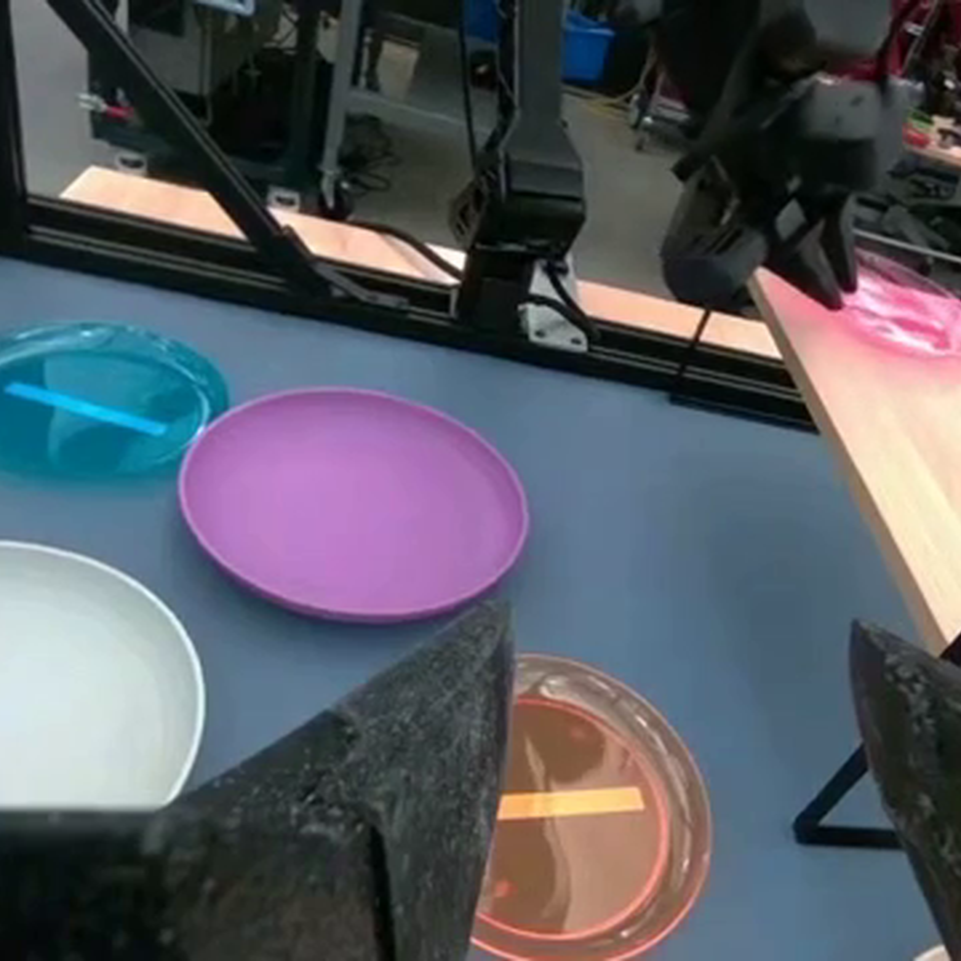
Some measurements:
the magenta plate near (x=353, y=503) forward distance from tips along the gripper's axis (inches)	15
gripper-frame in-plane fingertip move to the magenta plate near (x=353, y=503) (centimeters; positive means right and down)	-15, 13
